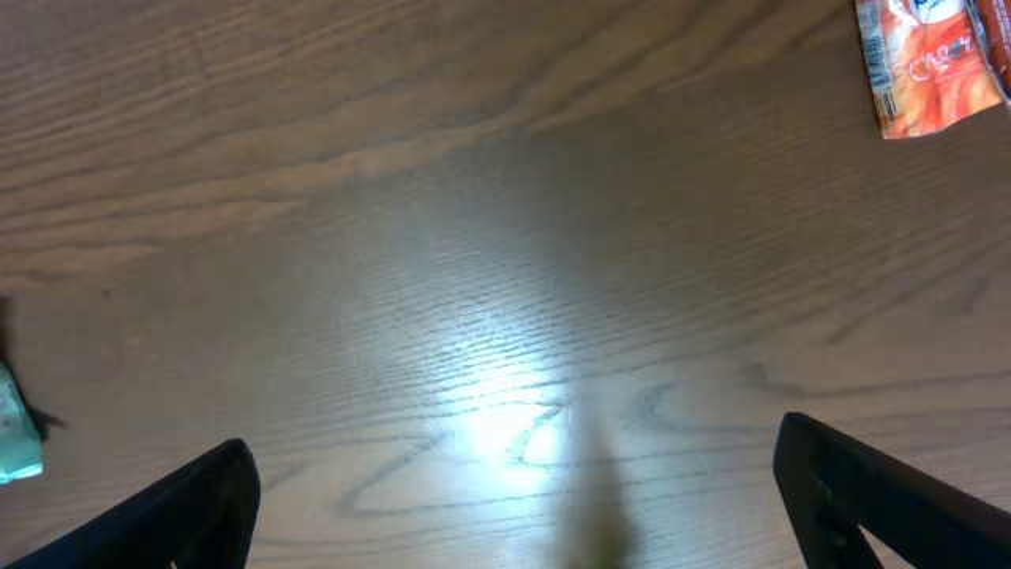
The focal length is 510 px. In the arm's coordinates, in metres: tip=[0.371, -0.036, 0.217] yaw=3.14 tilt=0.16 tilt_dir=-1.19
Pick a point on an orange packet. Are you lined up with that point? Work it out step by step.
Orange packet: at (932, 84)
Spot straight below the gripper: (526, 238)
Gap right in the picture ≈ 0.197 m
Gap up in the picture ≈ 0.085 m
Picture right, in the arm's axes = (cos(yaw), sin(yaw)) = (cos(3.14), sin(3.14)) = (-1.000, 0.002)
Picture up, in the arm's axes = (-sin(yaw), cos(yaw)) = (-0.002, -1.000)
Move = gap right × picture right + gap up × picture up = 0.197 × (-1.000, 0.002) + 0.085 × (-0.002, -1.000) = (-0.197, -0.085) m
Target = tip + move = (0.371, -0.036) + (-0.197, -0.085) = (0.174, -0.121) m
Length of the move = √((-0.197)² + (-0.085)²) = 0.215 m
Lined up (within 0.02 m)? 0.215 ≥ 0.02, so no
